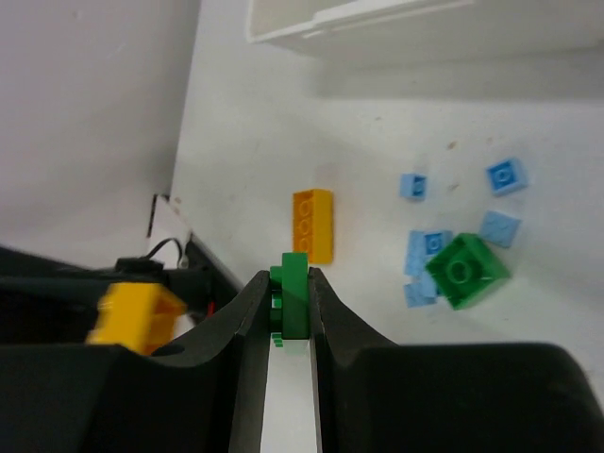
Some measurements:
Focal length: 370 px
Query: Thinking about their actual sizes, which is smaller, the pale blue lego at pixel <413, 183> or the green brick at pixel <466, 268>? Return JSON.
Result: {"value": "pale blue lego"}
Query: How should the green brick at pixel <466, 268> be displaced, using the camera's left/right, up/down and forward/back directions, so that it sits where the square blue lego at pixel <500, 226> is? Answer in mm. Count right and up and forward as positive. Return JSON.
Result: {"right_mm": 18, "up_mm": 23, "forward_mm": -3}
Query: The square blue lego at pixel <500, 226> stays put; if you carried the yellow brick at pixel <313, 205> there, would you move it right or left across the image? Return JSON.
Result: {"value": "right"}
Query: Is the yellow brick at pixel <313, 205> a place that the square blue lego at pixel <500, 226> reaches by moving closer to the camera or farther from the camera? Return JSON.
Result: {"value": "farther"}
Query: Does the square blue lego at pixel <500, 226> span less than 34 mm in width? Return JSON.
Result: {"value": true}
